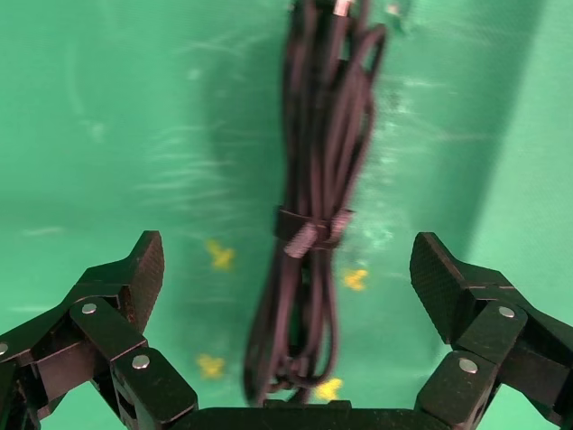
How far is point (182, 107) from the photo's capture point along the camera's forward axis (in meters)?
0.165

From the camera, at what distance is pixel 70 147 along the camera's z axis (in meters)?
0.169

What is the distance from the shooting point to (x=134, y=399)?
0.255ft

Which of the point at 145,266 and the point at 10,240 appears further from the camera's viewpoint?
the point at 10,240

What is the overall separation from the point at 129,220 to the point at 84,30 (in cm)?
8.2

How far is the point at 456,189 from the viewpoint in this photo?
17.3cm

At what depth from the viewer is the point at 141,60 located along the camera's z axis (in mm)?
160

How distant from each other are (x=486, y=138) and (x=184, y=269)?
0.473ft

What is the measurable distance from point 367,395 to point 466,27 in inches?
6.76

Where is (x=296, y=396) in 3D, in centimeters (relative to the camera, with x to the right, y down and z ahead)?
(0.4, 8.4, 18.1)

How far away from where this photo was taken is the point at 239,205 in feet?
0.574

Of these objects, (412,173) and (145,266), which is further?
(412,173)

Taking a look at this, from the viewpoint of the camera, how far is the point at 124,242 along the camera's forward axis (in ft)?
0.588

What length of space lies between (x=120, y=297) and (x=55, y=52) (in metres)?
0.114

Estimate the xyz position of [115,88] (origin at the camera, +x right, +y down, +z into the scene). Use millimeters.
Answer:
(-72, -54, 163)

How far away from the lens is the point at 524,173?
17.1 cm
